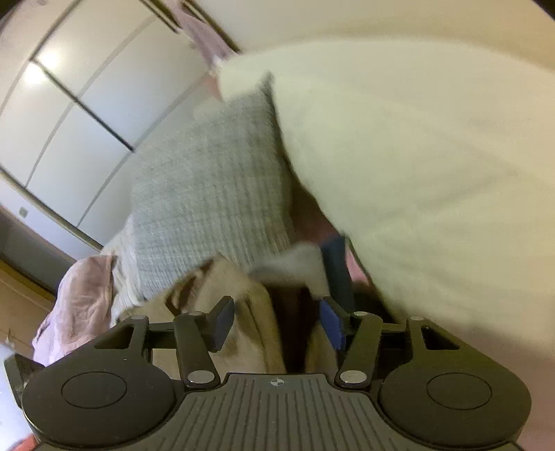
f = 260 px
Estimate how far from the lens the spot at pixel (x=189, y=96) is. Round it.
It's 141 centimeters away.
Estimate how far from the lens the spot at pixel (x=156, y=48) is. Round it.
It's 116 centimeters away.
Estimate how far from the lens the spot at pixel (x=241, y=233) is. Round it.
It's 37 centimeters away.
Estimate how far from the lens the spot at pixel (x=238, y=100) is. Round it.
It's 35 centimeters away.
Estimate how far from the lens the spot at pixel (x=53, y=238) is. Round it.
It's 159 centimeters away.
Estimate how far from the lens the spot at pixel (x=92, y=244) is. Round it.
It's 171 centimeters away.
